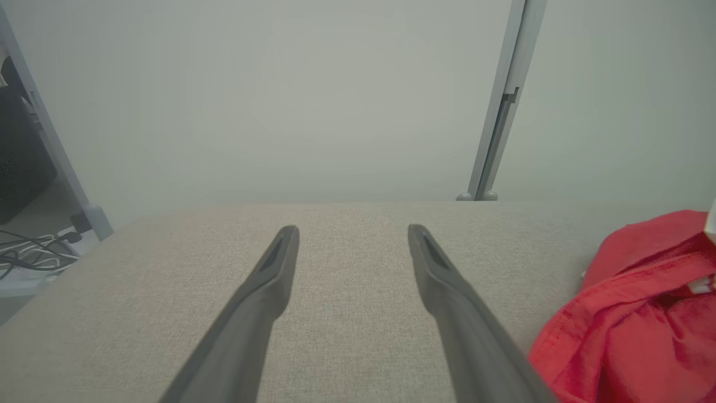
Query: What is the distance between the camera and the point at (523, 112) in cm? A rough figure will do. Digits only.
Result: 65
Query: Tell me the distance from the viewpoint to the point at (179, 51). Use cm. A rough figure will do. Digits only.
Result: 53
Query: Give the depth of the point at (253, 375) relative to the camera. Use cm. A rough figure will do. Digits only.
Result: 6
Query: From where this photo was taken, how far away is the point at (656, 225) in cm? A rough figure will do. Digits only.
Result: 24
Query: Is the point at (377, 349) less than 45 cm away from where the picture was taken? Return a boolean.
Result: True
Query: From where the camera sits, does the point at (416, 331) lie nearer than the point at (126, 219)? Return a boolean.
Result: True
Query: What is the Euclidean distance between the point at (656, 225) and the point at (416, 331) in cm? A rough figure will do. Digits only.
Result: 24
